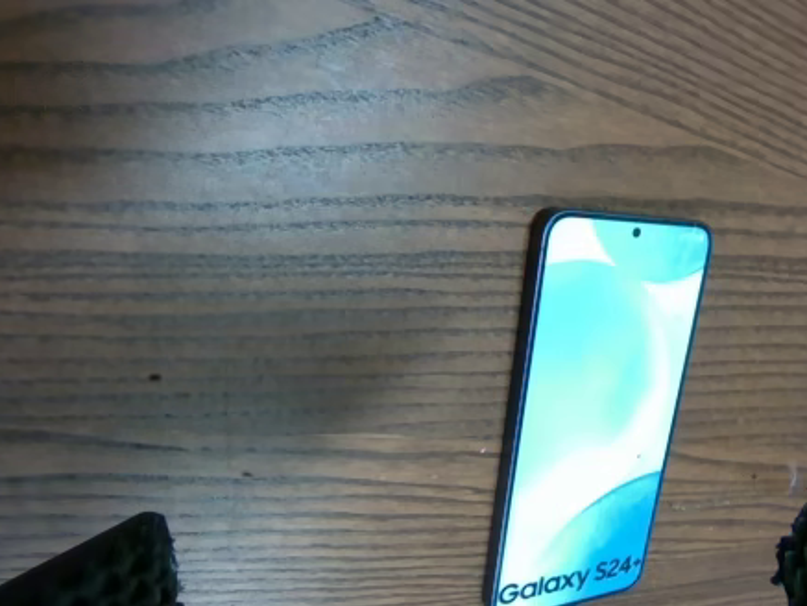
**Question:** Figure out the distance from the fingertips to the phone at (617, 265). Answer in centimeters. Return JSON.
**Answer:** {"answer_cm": 13.4}

